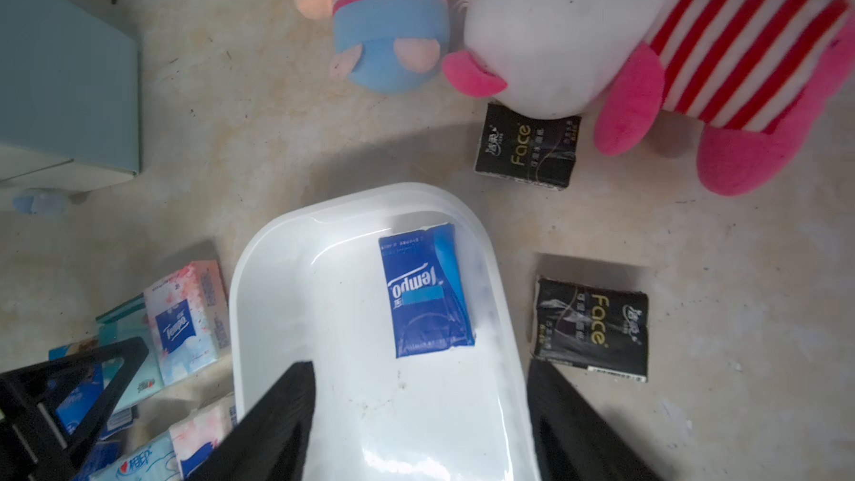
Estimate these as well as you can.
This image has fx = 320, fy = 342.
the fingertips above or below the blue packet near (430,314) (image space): Below
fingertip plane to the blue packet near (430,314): 9 centimetres
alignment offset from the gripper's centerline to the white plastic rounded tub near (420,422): 1 centimetre to the right, 14 centimetres down
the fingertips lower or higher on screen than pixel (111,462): Higher
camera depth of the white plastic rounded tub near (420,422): 22 centimetres
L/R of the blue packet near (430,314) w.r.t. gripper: Right
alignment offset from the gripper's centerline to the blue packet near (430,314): 1 centimetre right, 6 centimetres down
